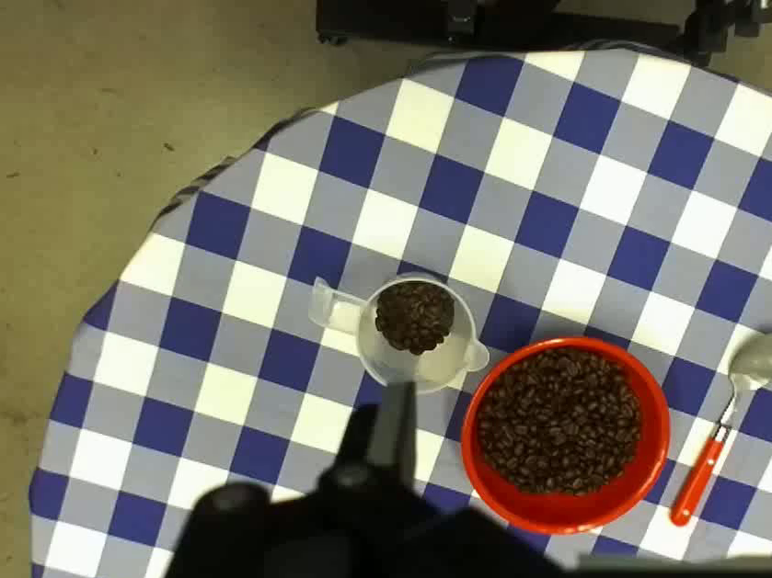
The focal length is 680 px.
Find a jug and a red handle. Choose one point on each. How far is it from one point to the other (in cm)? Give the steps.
Jug: at (341, 311), depth ≈ 54.4 cm
Red handle: at (685, 506), depth ≈ 59.7 cm
Gap across the image ≈ 34.0 cm
Depth gap = 59.7 - 54.4 = 5.3 cm
Total distance = sqrt(gap across the image^2 + depth gap^2) = sqrt(34.0^2 + 5.3^2) = 34.4 cm
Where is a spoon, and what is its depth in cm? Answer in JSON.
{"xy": [758, 359], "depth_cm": 57.3}
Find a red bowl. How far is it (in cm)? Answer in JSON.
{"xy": [546, 513], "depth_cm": 55.7}
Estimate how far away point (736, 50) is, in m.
1.223
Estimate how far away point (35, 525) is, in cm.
57.3
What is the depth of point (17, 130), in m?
1.214
